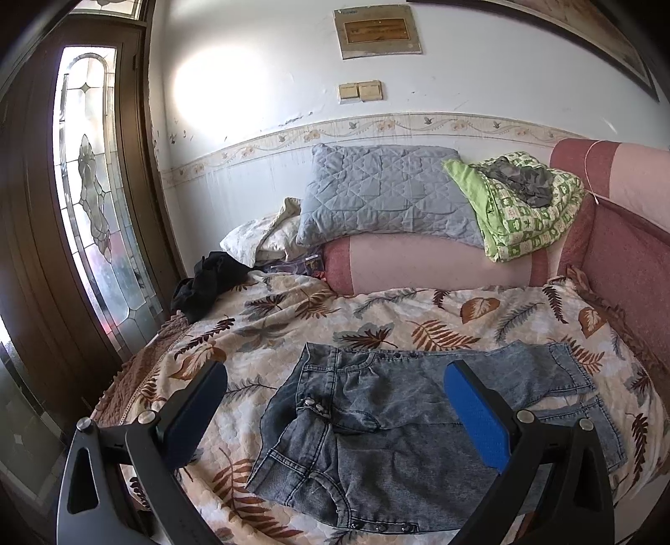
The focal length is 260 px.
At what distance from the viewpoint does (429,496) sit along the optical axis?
0.771ft

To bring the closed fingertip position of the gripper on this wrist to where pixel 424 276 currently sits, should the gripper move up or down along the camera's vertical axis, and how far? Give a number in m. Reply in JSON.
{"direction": "up", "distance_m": 0.074}

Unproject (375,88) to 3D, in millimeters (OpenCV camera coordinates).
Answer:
(162, -779, 769)

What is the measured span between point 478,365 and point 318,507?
394 mm

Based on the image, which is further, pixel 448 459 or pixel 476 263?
pixel 476 263

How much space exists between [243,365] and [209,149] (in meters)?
1.033

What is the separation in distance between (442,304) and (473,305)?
92 millimetres

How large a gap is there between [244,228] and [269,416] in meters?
0.718

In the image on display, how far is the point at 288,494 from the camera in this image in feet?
0.833

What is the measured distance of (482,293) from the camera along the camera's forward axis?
0.696 m

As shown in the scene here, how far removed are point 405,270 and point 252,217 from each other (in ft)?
2.447

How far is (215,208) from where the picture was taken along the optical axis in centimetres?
113.6

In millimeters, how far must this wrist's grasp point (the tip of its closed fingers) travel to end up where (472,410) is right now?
74

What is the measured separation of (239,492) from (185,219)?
4.347 feet

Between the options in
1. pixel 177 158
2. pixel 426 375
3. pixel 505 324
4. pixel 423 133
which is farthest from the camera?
pixel 177 158

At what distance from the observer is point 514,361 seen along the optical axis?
0.408 metres

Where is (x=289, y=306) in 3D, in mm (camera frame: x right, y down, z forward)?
(-134, 52, 757)

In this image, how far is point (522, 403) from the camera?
1.058 ft

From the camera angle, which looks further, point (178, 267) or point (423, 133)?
point (178, 267)

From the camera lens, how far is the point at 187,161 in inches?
41.01

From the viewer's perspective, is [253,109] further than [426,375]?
Yes

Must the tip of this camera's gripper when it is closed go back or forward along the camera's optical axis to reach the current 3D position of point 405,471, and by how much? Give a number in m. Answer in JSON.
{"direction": "forward", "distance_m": 0.148}

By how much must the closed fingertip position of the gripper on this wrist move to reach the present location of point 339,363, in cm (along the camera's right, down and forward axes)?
(1.2, 11.6, 37.2)

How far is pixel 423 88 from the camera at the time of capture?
730 millimetres

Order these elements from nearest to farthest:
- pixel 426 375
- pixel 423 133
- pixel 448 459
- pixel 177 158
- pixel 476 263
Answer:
pixel 448 459, pixel 426 375, pixel 476 263, pixel 423 133, pixel 177 158

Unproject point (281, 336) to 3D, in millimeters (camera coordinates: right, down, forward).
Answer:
(-134, 122, 633)

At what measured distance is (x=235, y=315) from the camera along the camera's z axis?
2.463 ft
